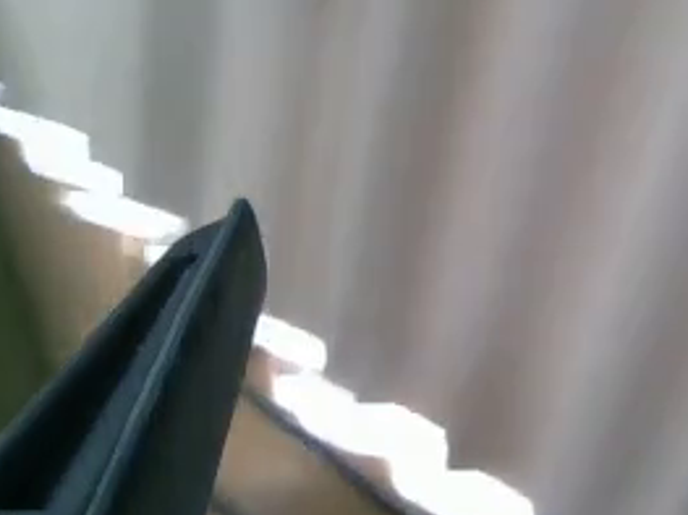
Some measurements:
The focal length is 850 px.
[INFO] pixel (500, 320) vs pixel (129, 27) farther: Pixel (129, 27)
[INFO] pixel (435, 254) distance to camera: 107.3 cm
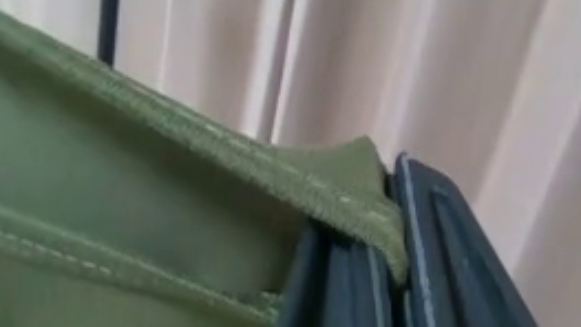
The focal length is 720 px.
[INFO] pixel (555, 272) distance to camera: 80.2 cm
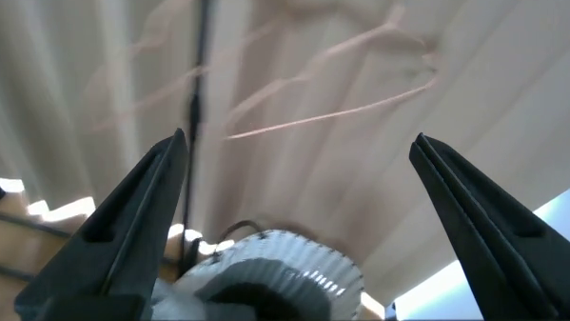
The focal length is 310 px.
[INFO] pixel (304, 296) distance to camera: 92.7 cm
